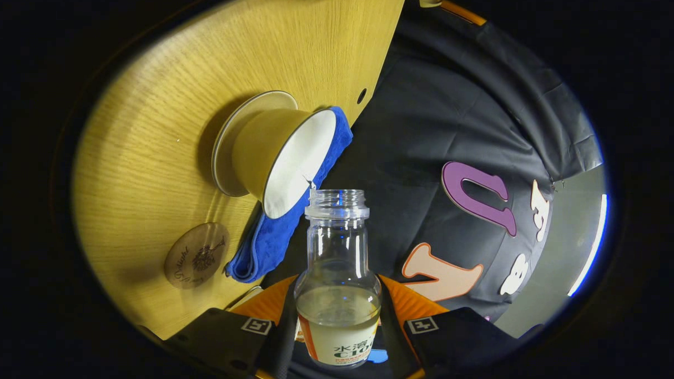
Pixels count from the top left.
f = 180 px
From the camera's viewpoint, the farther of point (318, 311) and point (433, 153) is point (433, 153).
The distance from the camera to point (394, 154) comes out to 51.5 centimetres.
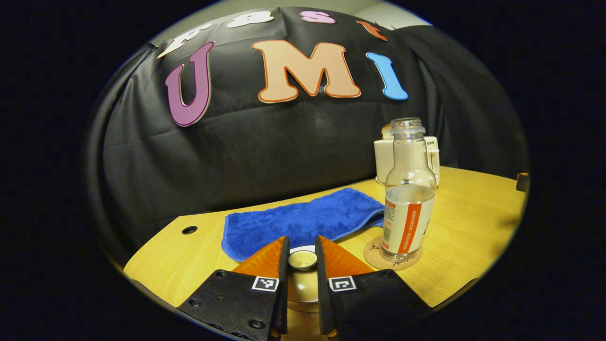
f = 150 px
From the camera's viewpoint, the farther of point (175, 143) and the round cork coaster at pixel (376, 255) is point (175, 143).
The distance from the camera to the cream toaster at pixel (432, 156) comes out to 26.9 centimetres.
